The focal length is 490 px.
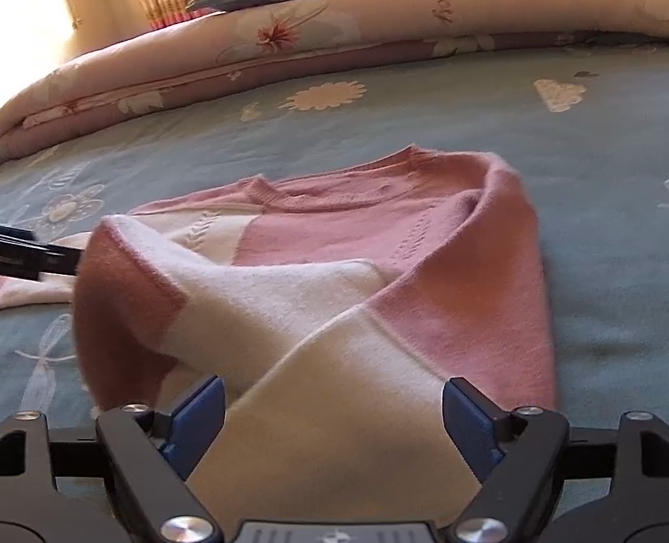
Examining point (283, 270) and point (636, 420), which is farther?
point (283, 270)

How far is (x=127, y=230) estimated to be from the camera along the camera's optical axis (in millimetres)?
242

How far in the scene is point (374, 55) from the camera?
0.877 meters

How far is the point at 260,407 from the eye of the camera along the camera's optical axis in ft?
0.633

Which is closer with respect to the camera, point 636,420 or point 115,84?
point 636,420

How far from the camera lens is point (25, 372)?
37.6cm

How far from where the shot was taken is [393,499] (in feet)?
0.623

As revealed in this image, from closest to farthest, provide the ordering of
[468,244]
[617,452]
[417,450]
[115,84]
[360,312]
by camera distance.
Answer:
[617,452] < [417,450] < [360,312] < [468,244] < [115,84]

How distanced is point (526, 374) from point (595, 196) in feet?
0.727

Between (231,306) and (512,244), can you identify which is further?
(512,244)

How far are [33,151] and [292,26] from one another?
82.3 cm

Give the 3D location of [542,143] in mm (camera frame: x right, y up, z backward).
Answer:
(218, 135, -481)

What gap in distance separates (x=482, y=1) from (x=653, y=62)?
0.317 m

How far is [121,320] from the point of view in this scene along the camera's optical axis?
23.4 cm

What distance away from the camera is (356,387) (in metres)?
0.202

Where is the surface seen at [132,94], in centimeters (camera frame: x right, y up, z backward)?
(-47.2, 41.3, -105.1)

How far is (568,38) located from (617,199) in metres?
0.586

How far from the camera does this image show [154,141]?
845 mm

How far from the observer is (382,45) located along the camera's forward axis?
2.830ft

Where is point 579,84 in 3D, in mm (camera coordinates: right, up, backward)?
(342, 262, -604)

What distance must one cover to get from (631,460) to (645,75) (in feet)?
2.445

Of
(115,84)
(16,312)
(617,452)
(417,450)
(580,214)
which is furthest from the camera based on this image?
(115,84)

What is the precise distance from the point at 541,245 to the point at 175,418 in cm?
32.1
